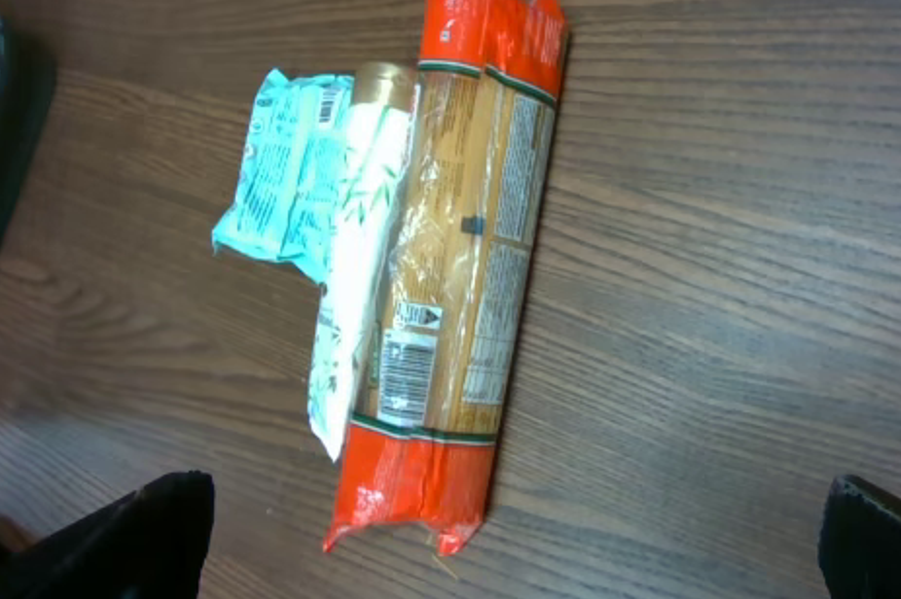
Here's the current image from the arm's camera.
Relative to the end effector, the teal packet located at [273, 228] falls on the left.
Along where the gripper points, the separation between its tips and the teal packet is 28.3cm.
